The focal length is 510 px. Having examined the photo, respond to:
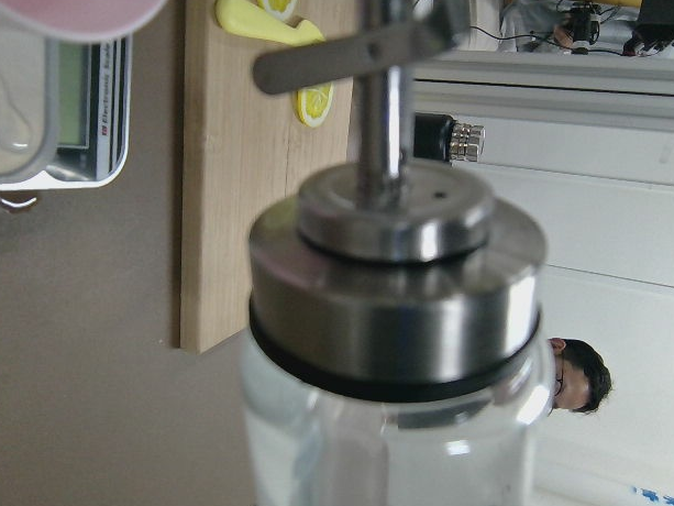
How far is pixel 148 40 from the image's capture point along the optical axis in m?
0.277

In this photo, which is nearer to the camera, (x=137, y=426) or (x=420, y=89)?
(x=137, y=426)

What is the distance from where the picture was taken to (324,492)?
0.824ft

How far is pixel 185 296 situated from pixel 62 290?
0.093 m

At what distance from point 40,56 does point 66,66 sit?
29 millimetres

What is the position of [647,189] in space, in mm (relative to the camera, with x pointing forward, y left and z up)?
(2128, -1303, 266)

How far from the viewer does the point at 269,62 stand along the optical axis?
0.178 meters

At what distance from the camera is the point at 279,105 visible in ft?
1.266

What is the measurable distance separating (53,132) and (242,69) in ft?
0.538

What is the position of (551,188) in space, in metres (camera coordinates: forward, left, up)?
(2.266, -0.957, 0.288)

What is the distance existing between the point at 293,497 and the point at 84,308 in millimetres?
147

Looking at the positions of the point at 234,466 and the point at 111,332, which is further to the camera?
the point at 234,466

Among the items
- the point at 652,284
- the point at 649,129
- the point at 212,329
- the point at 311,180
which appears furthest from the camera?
the point at 652,284

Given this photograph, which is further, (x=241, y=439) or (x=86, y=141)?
(x=241, y=439)

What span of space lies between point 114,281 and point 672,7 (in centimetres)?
110.2

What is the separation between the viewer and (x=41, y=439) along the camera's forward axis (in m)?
0.260

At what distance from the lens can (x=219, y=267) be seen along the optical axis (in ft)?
1.153

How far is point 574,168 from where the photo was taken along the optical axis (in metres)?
2.213

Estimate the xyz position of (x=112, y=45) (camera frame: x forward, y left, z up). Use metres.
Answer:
(0.231, 0.102, 0.095)

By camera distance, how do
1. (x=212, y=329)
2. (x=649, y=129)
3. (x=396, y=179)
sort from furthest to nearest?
(x=649, y=129) > (x=212, y=329) > (x=396, y=179)

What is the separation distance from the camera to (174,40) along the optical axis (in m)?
0.295

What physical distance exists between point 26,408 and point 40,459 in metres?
0.032

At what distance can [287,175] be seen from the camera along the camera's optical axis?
0.417 m
